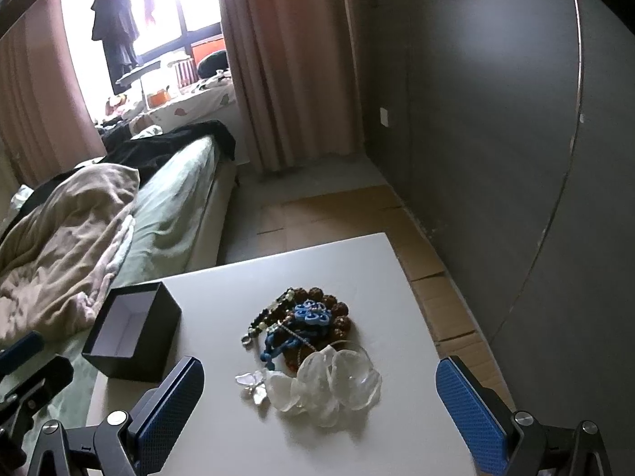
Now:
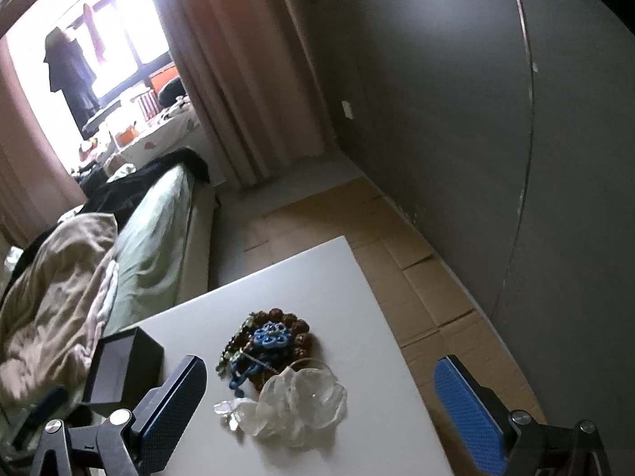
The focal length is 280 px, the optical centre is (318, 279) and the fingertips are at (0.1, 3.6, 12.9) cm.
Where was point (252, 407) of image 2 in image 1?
[286, 381]
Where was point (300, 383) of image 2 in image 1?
[339, 363]
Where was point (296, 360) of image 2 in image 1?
[336, 341]
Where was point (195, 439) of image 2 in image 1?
[211, 410]
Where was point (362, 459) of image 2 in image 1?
[392, 445]
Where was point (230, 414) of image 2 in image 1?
[255, 387]
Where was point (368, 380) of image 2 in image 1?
[403, 370]
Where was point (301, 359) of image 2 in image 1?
[341, 341]
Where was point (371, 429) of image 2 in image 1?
[403, 417]
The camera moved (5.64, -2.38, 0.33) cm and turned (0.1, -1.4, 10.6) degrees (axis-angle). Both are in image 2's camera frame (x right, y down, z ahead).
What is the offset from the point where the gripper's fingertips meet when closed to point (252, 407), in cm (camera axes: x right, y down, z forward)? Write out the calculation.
Match in image 1: (286, 381)
Lens distortion: too large to triangulate
Depth ≈ 24.1 cm
Right of the camera ≈ -6.3 cm
Down from the camera ≈ 12.1 cm
Offset = (right, down, depth) - fingertips = (-6.3, 12.1, 24.1) - (0.1, 3.6, 12.9) = (-6.4, 8.5, 11.2) cm
Between the fingers? no
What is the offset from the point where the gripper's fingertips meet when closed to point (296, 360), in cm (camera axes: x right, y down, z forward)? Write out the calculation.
Match in image 1: (336, 341)
Lens distortion: small
Corrected for the turn = (336, 341) rotated by (-0.1, 1.4, -10.6) degrees = (354, 337)
Disparity in x = 354 - 296 = 58 px
Pixels from centre = 354 - 318 = 36 px
Depth = (focal length × move right - pixels from centre × move ahead) / disparity = (280 × 5.64 - 36 × 0.33) / 58 = (1579.2 - 11.88) / 58 = 1567.32 / 58 = 27.0 cm
Right of the camera ≈ -2.1 cm
Down from the camera ≈ 8.1 cm
Offset = (right, down, depth) - fingertips = (-2.1, 8.1, 27.0) - (0.1, 3.6, 12.9) = (-2.2, 4.5, 14.1) cm
Between the fingers? no
